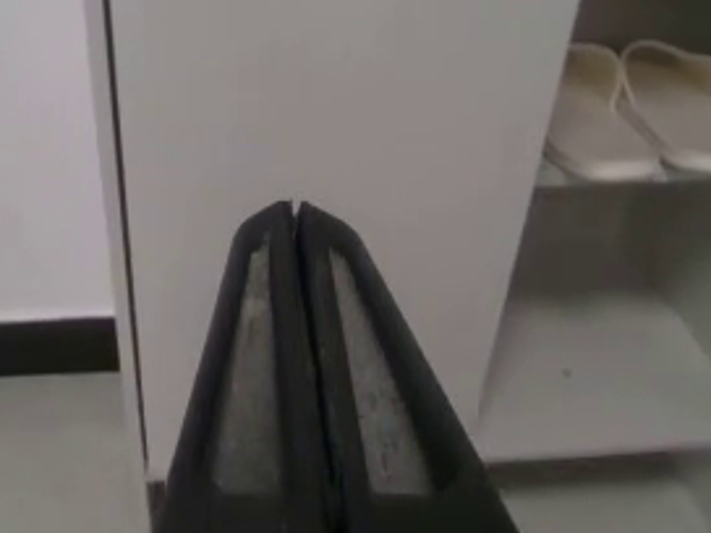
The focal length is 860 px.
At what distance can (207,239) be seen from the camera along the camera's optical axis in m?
0.575

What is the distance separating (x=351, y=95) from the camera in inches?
21.19

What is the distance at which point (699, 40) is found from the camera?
916 mm

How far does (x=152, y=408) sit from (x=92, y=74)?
0.950 ft

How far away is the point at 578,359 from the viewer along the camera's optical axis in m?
0.915

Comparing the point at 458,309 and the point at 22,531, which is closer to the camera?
the point at 458,309

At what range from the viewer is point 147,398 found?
25.65 inches

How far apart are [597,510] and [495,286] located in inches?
16.10

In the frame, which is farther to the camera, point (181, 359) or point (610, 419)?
point (610, 419)

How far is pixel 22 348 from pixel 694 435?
28.46 inches

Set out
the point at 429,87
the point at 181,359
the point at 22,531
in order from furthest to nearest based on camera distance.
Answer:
the point at 22,531
the point at 181,359
the point at 429,87

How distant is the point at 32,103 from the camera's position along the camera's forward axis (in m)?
0.823

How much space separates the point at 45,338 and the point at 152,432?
371 mm

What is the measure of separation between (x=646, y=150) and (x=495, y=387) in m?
0.271

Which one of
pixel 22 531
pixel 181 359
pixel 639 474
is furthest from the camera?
pixel 639 474

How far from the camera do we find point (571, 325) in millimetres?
952

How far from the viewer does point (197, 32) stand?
48.7 cm

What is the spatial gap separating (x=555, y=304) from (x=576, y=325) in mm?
35

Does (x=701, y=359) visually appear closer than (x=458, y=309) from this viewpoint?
No

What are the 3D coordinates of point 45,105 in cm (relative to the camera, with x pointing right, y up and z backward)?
(-31.2, 16.2, -82.6)

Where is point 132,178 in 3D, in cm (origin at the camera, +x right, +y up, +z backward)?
(-14.3, 5.6, -53.2)

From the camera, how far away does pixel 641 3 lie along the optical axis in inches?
35.41

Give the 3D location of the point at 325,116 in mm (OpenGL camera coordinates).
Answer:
(-21, 95, -542)
